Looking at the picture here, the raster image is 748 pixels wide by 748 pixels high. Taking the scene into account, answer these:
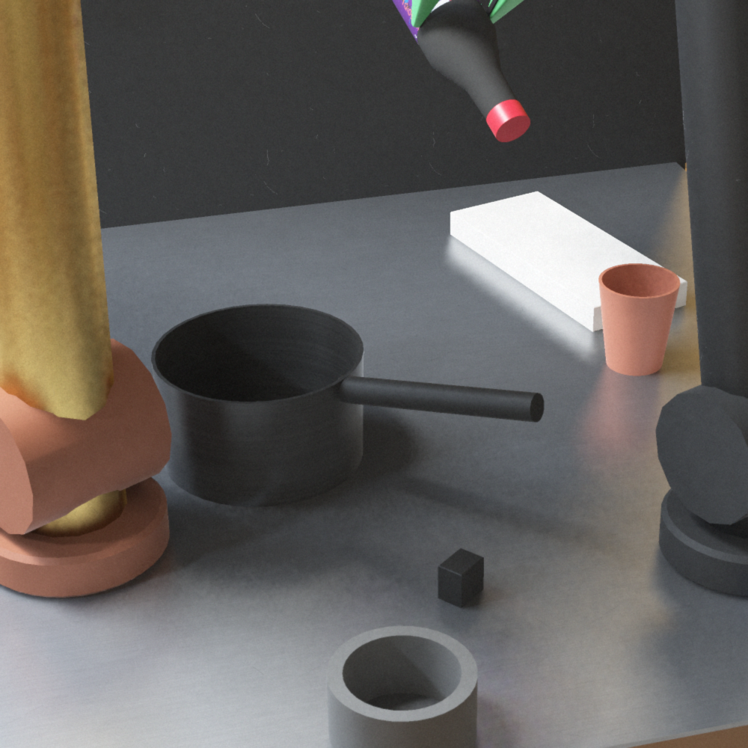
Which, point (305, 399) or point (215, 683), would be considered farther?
point (305, 399)

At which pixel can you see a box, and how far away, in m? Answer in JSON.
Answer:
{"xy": [548, 251], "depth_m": 1.707}

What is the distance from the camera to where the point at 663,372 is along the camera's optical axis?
154.0 cm

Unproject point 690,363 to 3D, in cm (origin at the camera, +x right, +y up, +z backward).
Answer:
(28.3, 0.9, -155.4)

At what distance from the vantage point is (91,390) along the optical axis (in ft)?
4.007

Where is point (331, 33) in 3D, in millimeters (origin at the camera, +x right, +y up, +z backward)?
(-44, 354, -1802)

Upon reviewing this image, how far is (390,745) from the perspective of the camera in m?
1.069

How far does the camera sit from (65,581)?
124.8cm

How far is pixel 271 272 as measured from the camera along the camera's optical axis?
1.737 metres

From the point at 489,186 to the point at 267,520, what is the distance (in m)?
0.695

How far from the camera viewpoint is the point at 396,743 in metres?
1.068

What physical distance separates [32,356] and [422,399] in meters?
0.294

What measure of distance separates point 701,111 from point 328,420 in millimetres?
385

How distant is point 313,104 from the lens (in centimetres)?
183.4

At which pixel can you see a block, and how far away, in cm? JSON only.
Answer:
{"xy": [461, 577], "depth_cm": 122.6}

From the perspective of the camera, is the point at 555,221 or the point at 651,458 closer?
the point at 651,458

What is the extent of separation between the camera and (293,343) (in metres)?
1.470

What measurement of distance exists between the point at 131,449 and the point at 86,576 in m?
0.097
